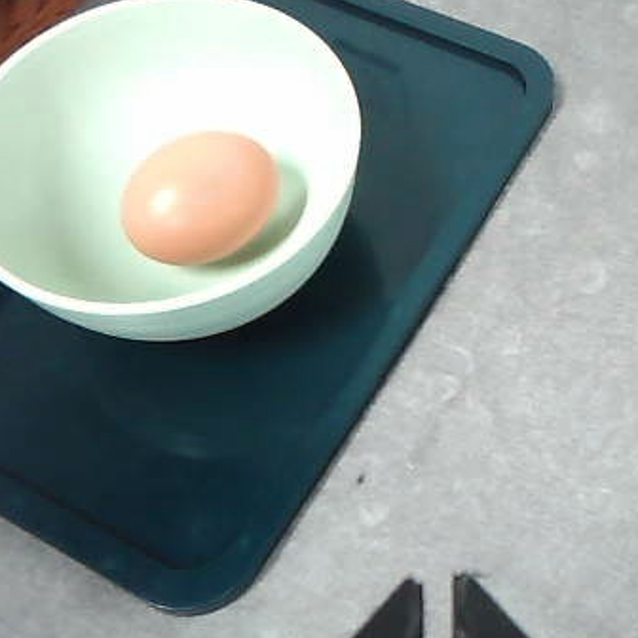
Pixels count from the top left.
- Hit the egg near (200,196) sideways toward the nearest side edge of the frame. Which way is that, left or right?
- Left.
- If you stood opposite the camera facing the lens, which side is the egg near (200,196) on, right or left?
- Right.
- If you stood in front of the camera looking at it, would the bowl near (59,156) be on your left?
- No.
